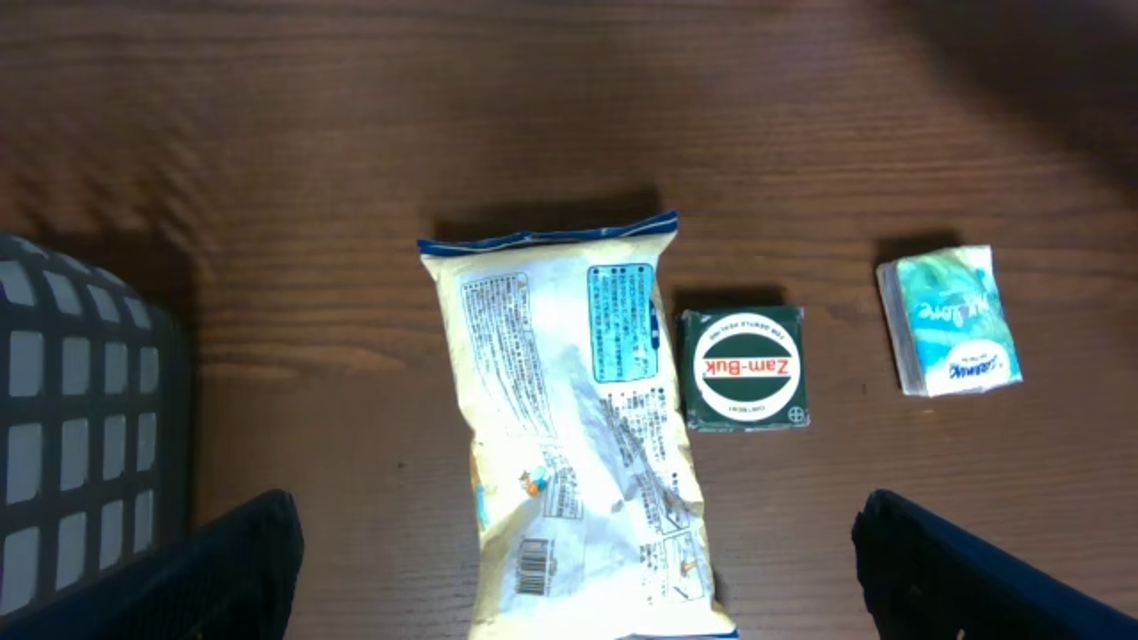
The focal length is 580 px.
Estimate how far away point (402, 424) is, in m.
0.32
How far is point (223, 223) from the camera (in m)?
0.33
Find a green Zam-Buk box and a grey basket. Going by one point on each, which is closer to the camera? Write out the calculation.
Green Zam-Buk box: pixel (744, 370), depth: about 29.7 cm
Grey basket: pixel (96, 379), depth: about 23.5 cm
Comparison: 23.5 < 29.7
Answer: grey basket
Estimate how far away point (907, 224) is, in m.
0.33
